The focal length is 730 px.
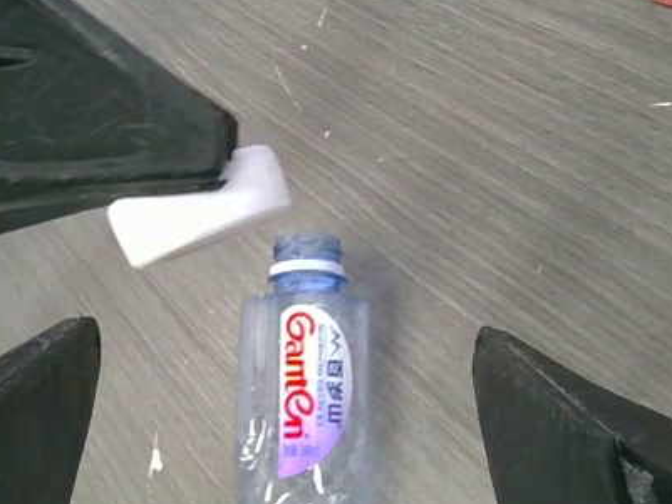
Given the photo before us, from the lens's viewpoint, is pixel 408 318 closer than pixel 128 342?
Yes

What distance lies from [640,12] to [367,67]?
0.403 ft

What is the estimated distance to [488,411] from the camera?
13.9 centimetres

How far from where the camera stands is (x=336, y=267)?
299mm

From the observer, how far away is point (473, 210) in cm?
30.3

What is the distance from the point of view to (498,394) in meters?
0.131

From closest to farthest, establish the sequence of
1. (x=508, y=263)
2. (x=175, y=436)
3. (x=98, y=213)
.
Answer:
(x=508, y=263), (x=175, y=436), (x=98, y=213)

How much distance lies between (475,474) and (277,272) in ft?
0.361

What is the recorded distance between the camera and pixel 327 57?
369 millimetres

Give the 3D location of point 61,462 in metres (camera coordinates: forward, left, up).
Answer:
(0.125, 0.049, -0.037)

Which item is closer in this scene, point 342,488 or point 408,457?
point 342,488

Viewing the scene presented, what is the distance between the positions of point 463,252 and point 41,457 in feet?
0.699

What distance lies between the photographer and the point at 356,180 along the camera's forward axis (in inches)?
13.38

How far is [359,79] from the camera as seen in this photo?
354 mm

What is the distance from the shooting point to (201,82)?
0.420 meters

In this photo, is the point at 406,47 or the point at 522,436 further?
the point at 406,47

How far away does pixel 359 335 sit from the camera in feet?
0.927

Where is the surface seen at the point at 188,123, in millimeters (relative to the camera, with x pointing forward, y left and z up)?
(117, 24, 21)

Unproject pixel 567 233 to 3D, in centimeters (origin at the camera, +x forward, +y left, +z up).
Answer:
(27.9, -8.7, 0.7)

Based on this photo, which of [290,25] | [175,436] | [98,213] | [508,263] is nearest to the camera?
[508,263]

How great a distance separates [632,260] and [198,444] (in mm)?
217

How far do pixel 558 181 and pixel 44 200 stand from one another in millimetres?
214
